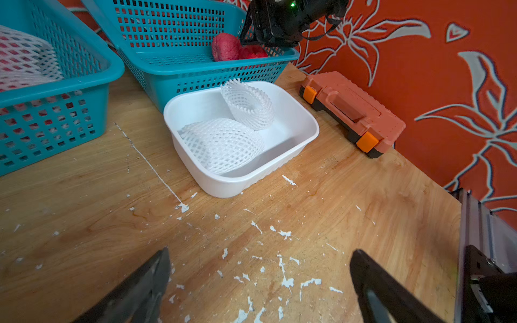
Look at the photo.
Could you estimate how far the white tray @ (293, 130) is from the camera (millimeters)?
388
How far ahead along the tool axis is the orange tool case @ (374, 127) from the TCP (millimeters)?
349
How big is the sideways gap from the hand to the orange tool case, and which way (millimeters)?
right: 267
My fingers vs the white tray: how far apart, left to right (millimeters)?
right: 69
